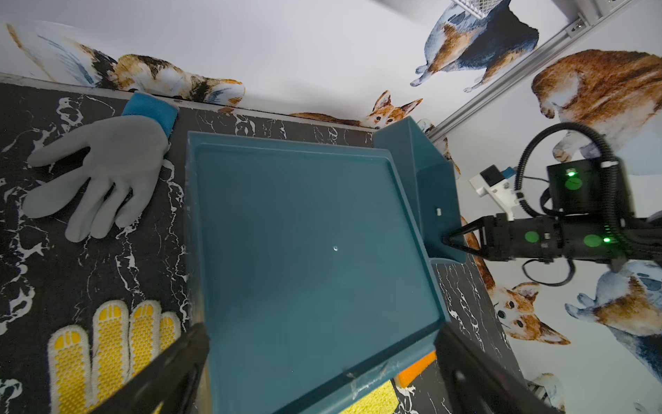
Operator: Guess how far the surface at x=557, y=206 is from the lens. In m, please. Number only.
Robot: 0.333
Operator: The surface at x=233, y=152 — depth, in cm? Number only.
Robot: 17.0
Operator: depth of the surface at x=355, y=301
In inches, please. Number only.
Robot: 7.0
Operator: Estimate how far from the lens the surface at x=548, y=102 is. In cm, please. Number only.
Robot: 59.5
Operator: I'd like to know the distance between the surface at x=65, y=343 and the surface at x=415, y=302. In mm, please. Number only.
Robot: 353
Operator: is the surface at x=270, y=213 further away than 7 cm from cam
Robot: yes
